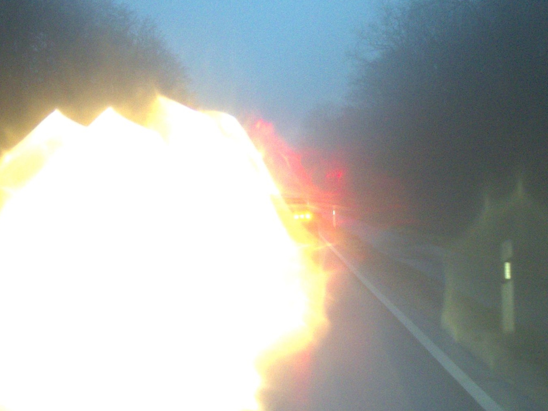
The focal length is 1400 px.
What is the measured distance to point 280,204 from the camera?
25166 mm

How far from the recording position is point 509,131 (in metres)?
55.2

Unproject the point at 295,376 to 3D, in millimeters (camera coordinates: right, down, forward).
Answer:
(377, 3044, 24943)

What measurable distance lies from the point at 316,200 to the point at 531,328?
10.2 m

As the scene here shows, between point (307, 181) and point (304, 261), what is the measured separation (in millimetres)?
1427

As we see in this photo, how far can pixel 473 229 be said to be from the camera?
15.3 m

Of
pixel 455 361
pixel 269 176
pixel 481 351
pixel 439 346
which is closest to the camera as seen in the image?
pixel 455 361

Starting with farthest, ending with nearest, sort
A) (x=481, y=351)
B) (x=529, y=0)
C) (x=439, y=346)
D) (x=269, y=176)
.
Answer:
(x=529, y=0) → (x=269, y=176) → (x=481, y=351) → (x=439, y=346)

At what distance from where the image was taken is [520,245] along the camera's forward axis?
1531cm

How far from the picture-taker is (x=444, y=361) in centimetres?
1294

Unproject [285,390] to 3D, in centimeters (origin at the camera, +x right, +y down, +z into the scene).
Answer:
(21, 330, 2498)

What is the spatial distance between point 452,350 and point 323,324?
11.6 m

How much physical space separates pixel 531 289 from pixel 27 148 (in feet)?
158

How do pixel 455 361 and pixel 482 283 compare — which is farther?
pixel 482 283

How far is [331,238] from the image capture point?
989 inches

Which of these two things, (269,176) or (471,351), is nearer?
(471,351)

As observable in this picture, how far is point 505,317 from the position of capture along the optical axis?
15381mm

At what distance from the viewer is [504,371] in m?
12.6

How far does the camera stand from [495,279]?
603 inches

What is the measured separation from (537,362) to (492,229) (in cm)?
267

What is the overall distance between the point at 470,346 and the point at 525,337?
28.1 inches

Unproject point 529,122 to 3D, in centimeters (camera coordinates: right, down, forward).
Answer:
(1002, -324, 5473)

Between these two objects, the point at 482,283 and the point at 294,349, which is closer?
the point at 482,283
